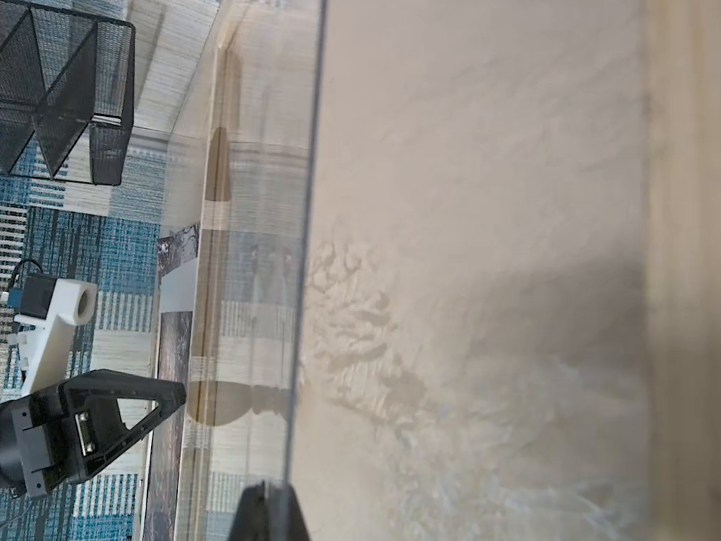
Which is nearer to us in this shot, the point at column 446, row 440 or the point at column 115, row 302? point at column 446, row 440
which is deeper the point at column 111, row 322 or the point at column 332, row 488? point at column 111, row 322
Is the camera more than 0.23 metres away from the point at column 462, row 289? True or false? false
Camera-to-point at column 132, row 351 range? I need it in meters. 0.843
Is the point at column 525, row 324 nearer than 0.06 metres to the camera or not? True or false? false
